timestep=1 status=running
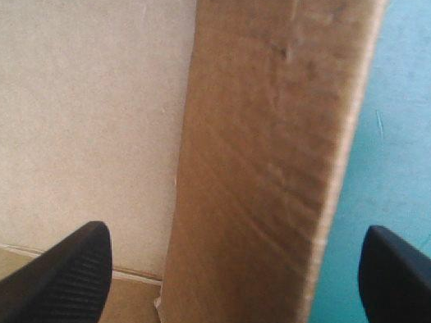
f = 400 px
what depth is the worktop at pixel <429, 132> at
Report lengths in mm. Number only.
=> 171
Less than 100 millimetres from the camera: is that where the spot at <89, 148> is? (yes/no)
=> No
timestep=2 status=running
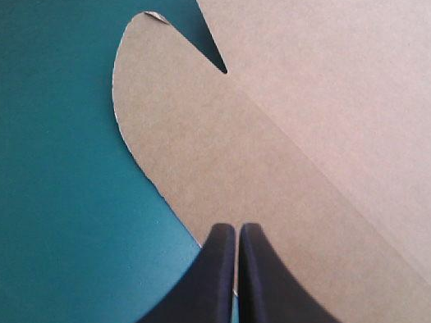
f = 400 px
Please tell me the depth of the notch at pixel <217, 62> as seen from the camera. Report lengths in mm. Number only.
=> 348
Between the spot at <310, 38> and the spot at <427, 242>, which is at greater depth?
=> spot at <310, 38>
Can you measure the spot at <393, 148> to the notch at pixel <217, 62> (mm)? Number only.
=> 161
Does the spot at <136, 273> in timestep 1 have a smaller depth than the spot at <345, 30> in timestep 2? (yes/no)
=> Yes
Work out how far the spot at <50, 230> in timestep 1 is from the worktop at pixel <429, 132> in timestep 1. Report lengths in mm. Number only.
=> 190
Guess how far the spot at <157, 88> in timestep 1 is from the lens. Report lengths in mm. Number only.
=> 186
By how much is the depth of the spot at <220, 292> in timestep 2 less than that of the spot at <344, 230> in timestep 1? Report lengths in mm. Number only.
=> 108
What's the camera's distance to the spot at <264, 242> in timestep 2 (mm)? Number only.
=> 106
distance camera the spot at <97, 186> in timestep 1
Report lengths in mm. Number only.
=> 206
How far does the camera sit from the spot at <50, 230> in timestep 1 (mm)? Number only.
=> 218
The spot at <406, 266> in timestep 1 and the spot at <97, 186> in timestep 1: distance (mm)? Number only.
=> 153
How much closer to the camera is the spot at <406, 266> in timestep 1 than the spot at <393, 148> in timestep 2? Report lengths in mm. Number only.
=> 217
